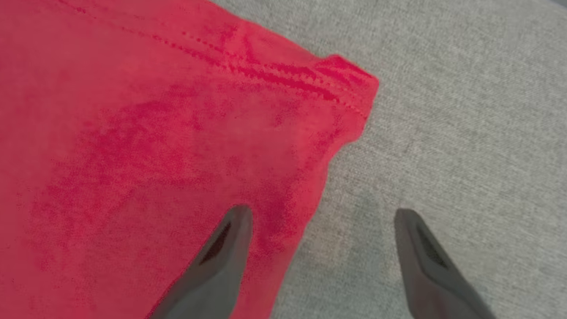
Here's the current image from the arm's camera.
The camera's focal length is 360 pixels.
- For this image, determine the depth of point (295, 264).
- approx. 6 inches
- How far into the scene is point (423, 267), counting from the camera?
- approx. 3 inches
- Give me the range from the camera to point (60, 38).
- approx. 5 inches
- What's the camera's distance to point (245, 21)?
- approx. 6 inches
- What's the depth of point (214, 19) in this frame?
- approx. 6 inches
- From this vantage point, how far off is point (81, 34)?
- approx. 5 inches
